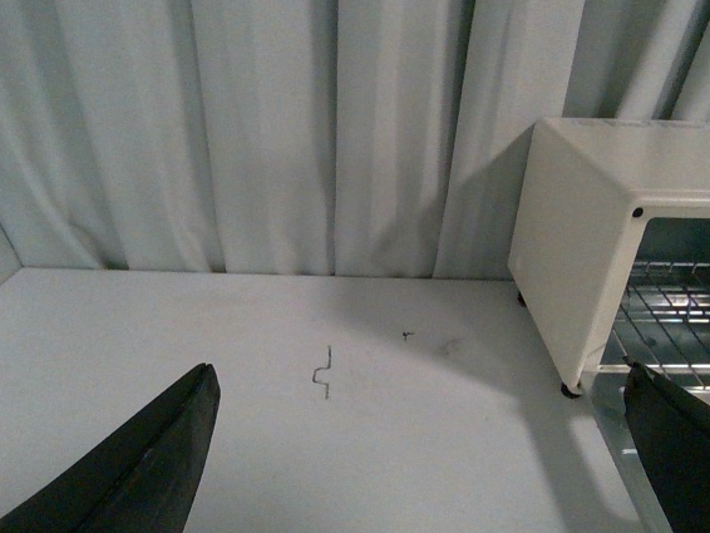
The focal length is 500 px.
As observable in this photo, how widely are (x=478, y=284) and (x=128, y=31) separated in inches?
17.34

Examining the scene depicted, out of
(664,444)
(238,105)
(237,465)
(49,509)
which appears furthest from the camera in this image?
(238,105)

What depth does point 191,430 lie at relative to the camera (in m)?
0.09

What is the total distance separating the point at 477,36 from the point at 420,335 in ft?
0.94

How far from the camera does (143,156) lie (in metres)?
0.51

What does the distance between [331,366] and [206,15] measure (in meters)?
0.33

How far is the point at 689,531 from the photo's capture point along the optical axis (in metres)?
0.08

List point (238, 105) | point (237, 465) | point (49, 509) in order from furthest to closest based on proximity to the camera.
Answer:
point (238, 105) > point (237, 465) > point (49, 509)

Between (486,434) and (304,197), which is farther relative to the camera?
(304,197)

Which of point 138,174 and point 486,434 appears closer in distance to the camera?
point 486,434

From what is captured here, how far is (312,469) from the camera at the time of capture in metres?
0.38

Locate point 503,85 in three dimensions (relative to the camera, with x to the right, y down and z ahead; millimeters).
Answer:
(137, -167, 457)

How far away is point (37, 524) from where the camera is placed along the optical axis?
62mm

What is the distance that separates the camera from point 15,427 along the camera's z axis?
409mm

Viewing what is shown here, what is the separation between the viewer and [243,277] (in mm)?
592

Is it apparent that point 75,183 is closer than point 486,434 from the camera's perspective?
No

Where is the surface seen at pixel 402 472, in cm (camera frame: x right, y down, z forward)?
(3.6, 15.7, 38.1)

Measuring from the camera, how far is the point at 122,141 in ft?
1.62

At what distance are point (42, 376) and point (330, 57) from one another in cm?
39.2

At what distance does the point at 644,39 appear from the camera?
0.45 metres

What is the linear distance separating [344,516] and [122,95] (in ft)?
1.36

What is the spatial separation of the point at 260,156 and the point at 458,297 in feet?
0.88

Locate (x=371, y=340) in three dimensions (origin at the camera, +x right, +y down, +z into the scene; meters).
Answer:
(0.017, 0.075, 0.505)
